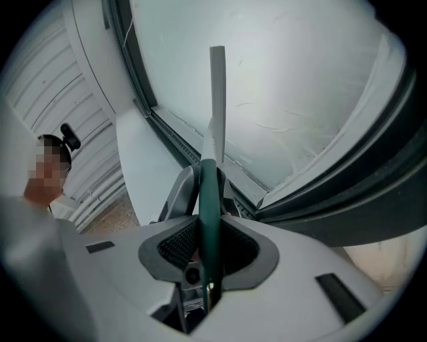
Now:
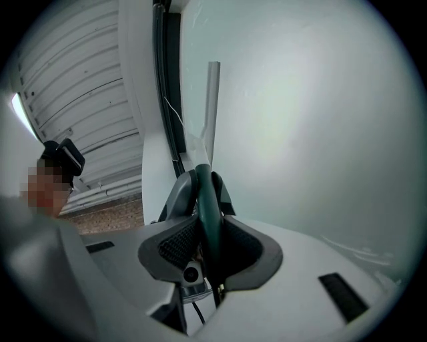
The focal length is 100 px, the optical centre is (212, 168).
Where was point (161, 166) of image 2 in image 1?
[137, 130]
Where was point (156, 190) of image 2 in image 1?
[134, 149]
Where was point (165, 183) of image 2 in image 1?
[143, 140]
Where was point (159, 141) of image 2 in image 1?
[131, 115]
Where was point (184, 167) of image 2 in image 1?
[158, 115]
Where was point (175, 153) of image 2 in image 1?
[147, 107]
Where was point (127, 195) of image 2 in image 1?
[120, 194]
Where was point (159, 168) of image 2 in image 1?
[134, 132]
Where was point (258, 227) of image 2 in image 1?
on the gripper
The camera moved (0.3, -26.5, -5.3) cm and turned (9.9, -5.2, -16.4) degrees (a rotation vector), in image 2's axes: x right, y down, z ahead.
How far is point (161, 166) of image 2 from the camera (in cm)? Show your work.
Same point in image 1: (137, 130)
Lens distortion: too large to triangulate
Estimated depth ≈ 69.8 cm
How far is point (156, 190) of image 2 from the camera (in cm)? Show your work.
Same point in image 1: (134, 149)
Lens distortion: too large to triangulate
Estimated depth ≈ 57.2 cm
